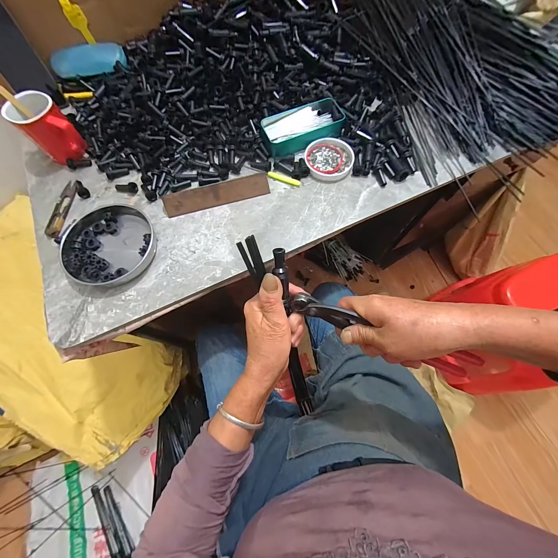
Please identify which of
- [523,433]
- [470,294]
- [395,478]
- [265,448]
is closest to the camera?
[395,478]

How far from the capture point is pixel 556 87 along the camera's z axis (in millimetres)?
463

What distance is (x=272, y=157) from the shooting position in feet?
1.591

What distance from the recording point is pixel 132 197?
18.14 inches

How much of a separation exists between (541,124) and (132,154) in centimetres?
77.7

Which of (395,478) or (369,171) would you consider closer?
(395,478)

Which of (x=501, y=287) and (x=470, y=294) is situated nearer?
(x=501, y=287)

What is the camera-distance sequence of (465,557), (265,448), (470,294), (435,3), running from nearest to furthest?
(465,557) < (265,448) < (435,3) < (470,294)

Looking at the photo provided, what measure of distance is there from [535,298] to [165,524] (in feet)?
3.899

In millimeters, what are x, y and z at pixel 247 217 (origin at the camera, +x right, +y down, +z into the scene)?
(-55, -107, 438)

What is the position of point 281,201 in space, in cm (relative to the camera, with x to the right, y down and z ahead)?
(0.4, -13.9, 44.9)

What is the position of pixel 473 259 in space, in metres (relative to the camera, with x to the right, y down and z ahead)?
(0.872, -0.086, 1.121)

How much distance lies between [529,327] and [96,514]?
1462 mm

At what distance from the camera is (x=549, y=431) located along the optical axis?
1.067m

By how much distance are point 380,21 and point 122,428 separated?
126.8 cm

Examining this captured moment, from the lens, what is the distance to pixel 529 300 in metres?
0.880

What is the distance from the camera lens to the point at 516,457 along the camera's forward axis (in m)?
1.025

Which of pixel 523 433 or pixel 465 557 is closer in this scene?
pixel 465 557

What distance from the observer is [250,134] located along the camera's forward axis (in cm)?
49.6

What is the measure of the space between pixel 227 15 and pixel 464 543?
2.877 ft

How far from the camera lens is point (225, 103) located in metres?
0.507

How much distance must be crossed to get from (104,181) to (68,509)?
1.294m

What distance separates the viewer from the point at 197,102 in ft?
1.677
